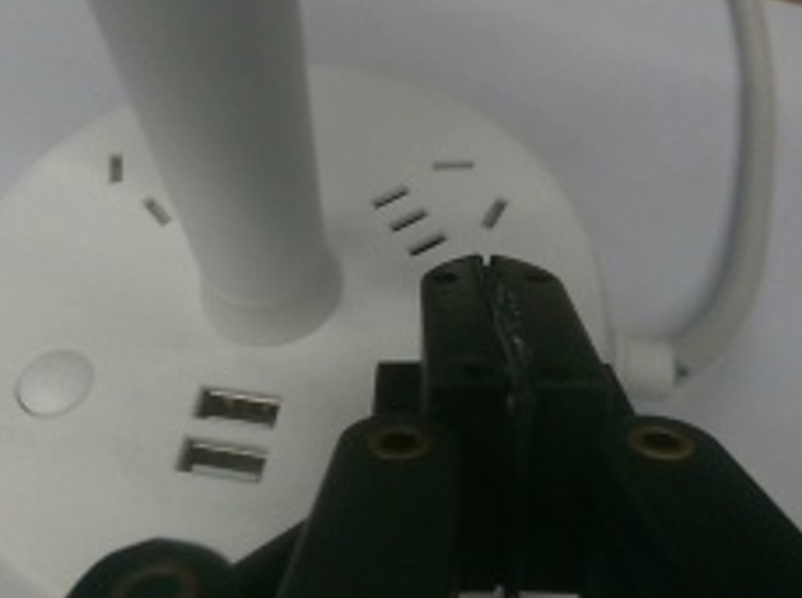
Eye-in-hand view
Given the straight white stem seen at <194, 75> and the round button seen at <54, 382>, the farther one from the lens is the round button.
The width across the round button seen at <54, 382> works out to 1.3 cm.
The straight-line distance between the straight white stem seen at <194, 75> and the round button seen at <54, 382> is 6.6 cm.
